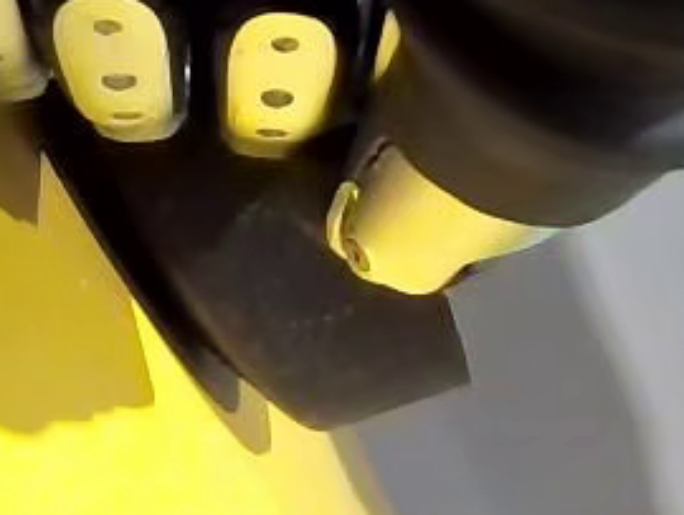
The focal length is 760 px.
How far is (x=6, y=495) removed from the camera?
86mm

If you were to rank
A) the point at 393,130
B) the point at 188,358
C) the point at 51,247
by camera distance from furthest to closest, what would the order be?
the point at 188,358
the point at 51,247
the point at 393,130

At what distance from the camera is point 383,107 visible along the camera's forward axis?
92mm

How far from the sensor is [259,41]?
97 mm

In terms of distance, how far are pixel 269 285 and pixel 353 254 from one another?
31 mm

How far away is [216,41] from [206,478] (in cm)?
8.1

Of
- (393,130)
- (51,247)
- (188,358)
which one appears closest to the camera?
(393,130)

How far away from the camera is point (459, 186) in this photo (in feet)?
0.28

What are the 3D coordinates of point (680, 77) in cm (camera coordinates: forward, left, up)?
(6.1, -2.7, 1.4)

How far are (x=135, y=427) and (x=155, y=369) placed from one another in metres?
0.02

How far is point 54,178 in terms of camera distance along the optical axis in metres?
0.14

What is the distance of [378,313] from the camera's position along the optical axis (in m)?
0.14

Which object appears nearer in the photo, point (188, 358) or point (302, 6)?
point (302, 6)

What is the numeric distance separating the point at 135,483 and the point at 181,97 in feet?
0.19

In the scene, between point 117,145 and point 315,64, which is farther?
point 117,145

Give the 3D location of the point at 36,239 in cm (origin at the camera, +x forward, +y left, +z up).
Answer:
(12.1, 5.0, 0.3)

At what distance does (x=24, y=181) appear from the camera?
0.406 feet

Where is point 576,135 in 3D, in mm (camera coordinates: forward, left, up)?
(66, -20, 11)

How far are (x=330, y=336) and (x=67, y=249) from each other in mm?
51

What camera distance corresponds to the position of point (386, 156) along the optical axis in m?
0.10

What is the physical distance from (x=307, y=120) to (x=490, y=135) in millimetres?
43

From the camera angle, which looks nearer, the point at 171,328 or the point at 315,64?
the point at 315,64

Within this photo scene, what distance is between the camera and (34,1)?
0.311 ft
